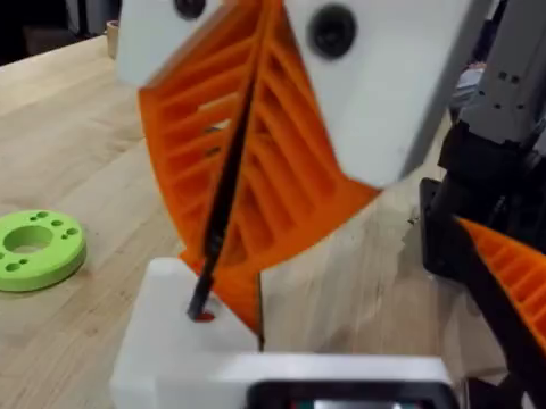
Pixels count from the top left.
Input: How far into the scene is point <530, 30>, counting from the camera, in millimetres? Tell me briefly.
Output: Maybe 398 mm.
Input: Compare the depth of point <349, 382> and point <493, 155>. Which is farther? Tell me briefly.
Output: Point <493, 155>.
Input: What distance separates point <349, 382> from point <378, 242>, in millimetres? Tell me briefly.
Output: 410 mm or so.
